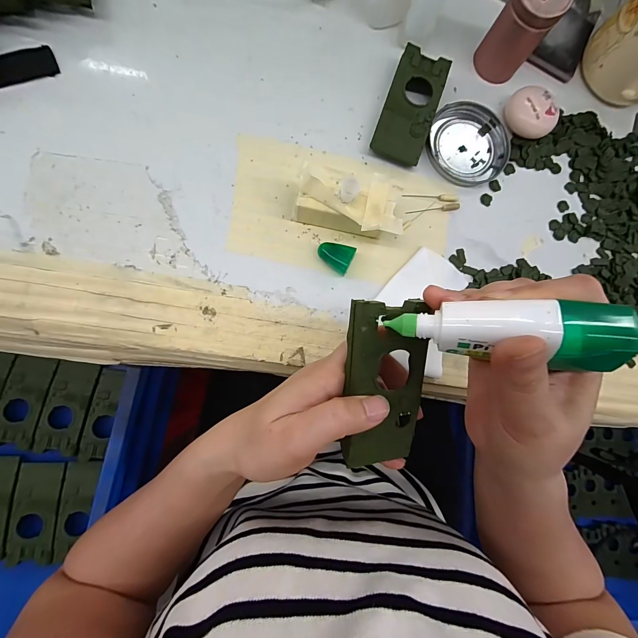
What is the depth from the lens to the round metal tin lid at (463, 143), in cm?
30.4
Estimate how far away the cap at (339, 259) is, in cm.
27.0
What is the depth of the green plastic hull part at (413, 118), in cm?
29.3
